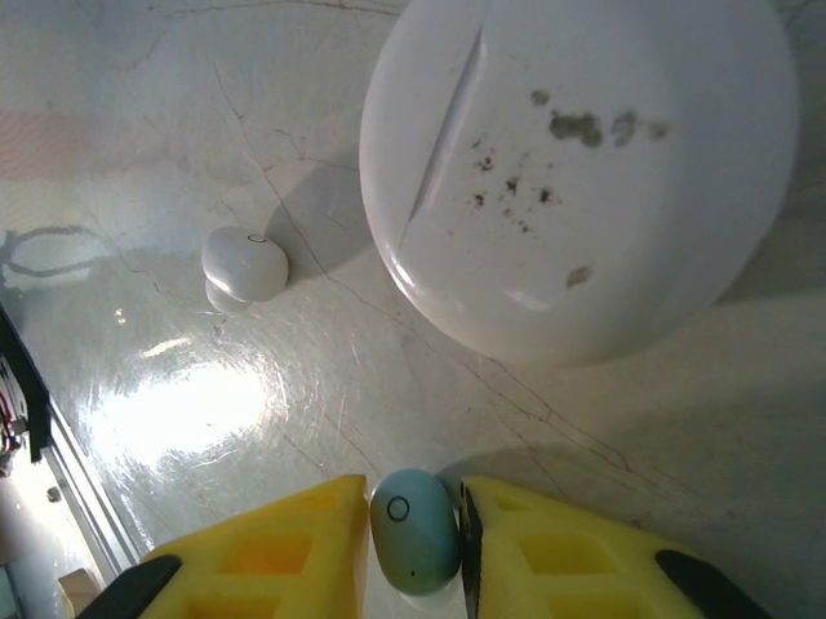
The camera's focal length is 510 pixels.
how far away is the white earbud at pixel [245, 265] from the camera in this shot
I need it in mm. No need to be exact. 108 mm
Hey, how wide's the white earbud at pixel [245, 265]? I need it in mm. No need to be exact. 18 mm
